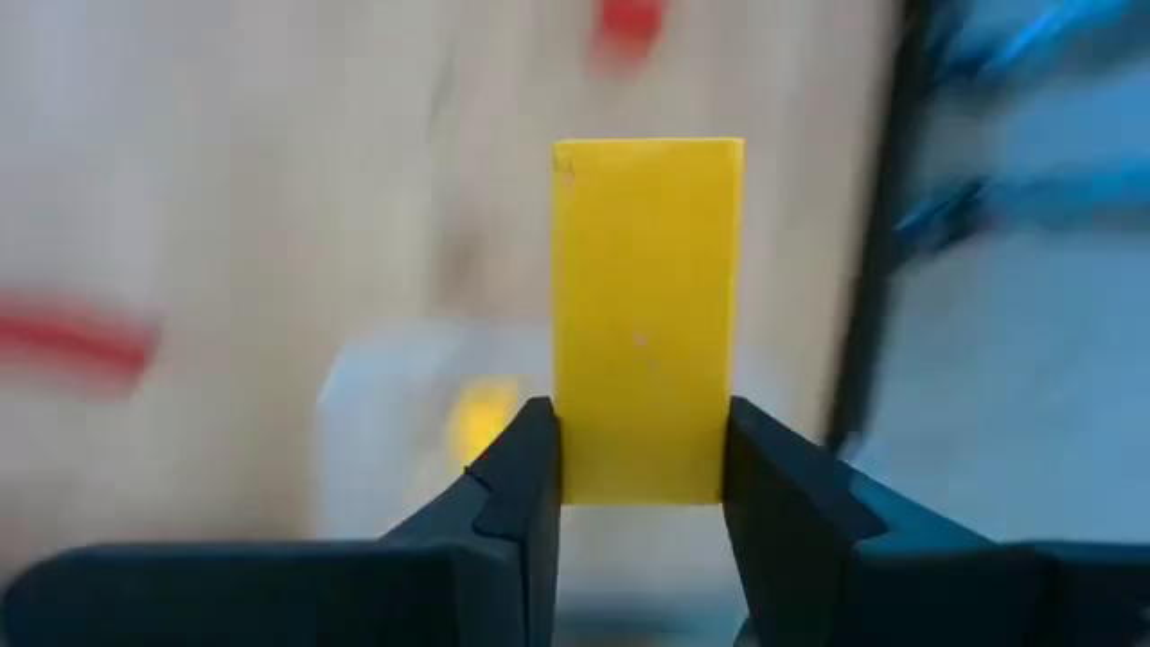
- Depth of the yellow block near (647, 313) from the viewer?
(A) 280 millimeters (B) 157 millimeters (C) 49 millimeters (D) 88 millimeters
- (D)
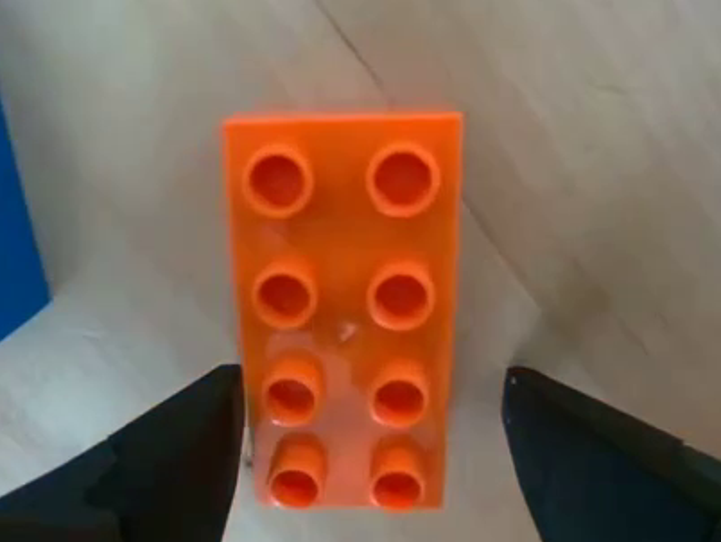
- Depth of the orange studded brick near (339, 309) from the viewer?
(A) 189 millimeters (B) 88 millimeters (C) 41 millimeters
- (B)
